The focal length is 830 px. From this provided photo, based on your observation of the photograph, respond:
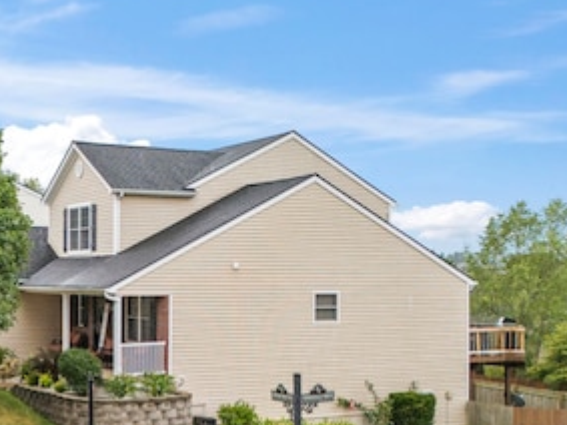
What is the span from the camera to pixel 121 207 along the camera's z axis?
2387 cm

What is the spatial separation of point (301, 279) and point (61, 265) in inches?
306

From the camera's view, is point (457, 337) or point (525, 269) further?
point (525, 269)

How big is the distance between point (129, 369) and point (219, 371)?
8.10ft

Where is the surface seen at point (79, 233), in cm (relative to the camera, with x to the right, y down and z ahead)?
(-641, 64, 2569)

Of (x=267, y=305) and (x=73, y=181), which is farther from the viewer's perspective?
(x=73, y=181)

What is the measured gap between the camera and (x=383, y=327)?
78.0 ft

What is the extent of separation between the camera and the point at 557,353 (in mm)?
35743

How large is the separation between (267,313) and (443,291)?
5931 mm

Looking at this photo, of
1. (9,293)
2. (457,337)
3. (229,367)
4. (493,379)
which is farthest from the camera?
(493,379)

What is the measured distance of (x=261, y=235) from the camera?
21.8 m

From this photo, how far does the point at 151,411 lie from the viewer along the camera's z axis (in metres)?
17.9

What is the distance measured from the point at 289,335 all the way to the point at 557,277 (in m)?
26.2

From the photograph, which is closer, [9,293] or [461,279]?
[9,293]

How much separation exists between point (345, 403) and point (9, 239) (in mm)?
10306

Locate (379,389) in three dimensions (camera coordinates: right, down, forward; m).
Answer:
(2.63, 4.92, 23.47)

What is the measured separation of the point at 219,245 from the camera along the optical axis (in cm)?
2119

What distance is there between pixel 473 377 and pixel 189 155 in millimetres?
17303

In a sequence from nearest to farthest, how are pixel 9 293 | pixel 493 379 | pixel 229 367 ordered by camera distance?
1. pixel 9 293
2. pixel 229 367
3. pixel 493 379

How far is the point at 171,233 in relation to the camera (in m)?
23.7

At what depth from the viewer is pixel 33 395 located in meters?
19.2

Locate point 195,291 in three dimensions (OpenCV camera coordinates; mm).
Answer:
(-2193, 1971, 20648)

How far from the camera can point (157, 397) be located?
1809 centimetres
